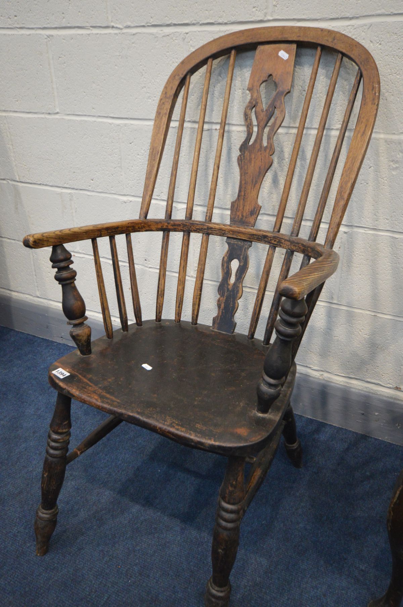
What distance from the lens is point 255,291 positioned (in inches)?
56.0

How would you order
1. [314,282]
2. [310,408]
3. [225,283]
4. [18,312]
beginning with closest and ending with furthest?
[314,282]
[225,283]
[310,408]
[18,312]

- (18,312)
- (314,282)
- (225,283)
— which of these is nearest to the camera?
(314,282)

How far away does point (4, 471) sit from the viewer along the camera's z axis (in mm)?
1271

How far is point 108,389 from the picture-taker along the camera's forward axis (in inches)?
35.3

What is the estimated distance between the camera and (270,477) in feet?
4.21

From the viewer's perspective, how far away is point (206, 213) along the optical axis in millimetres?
1301

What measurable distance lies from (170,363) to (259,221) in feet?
1.83

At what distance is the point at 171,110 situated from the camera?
116 cm

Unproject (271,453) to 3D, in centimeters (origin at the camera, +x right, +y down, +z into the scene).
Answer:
(17, 36, 103)

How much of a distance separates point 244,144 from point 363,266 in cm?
48

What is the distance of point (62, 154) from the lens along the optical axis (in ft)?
5.07

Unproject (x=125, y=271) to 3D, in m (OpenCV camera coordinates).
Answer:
(-0.28, -0.12, 1.60)

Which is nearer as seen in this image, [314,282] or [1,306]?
[314,282]

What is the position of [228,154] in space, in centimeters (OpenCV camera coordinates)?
(8, -44, 128)

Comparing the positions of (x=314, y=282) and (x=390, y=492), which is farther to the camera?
(x=390, y=492)

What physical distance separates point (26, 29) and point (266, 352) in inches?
51.3

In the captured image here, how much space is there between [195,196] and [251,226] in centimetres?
32

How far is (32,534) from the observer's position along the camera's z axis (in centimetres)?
110

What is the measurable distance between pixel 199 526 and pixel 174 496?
0.12m

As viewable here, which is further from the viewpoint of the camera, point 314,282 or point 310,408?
point 310,408

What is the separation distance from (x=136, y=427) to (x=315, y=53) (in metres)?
1.21

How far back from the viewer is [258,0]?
1.10 metres
